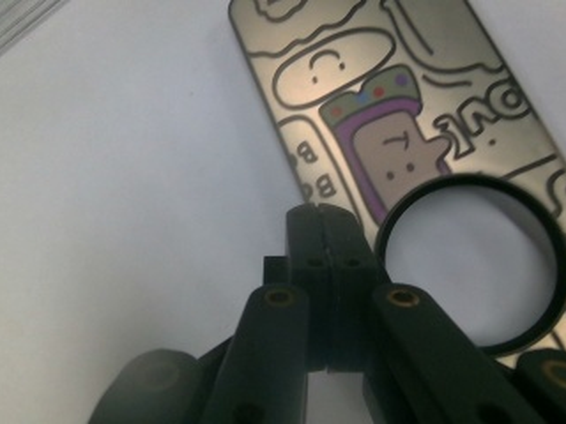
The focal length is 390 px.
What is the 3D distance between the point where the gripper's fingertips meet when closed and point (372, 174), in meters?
0.04

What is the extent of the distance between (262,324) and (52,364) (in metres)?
0.14

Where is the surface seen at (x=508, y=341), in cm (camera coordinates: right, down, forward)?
(7.0, 4.1, 11.9)

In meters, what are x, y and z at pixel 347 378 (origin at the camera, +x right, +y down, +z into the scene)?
(0.022, 0.057, 0.130)

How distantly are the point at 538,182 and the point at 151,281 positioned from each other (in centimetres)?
14.3

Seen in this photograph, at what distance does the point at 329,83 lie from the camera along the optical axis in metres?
0.14

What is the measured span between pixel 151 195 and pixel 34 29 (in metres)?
0.11

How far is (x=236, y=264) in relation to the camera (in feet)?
0.48

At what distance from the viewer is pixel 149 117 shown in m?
0.16

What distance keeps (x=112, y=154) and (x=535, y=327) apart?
0.17m

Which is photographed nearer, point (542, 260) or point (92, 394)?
point (542, 260)

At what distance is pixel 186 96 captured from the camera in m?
0.16

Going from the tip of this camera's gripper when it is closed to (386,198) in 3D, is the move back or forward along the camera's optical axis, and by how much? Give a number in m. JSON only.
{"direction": "forward", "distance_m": 0.021}

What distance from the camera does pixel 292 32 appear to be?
145 millimetres

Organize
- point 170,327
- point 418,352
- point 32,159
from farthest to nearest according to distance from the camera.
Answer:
point 32,159, point 170,327, point 418,352

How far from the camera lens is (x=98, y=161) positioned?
167 millimetres

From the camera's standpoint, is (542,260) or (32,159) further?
(32,159)

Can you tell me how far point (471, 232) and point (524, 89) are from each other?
53mm

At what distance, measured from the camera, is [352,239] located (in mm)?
85

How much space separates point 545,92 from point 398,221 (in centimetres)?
6.6

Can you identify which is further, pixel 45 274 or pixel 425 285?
pixel 45 274

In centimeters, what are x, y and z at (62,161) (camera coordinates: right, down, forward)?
(-9.8, -2.3, 17.1)

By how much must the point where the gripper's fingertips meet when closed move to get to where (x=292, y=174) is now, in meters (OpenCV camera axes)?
(-0.005, -0.021, 0.033)

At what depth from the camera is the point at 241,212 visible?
0.15m

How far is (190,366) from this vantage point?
0.05 m

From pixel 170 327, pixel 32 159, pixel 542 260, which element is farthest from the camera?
pixel 32 159

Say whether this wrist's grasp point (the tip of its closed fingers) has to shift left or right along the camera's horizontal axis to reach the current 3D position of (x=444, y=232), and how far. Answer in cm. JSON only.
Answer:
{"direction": "right", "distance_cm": 4.6}
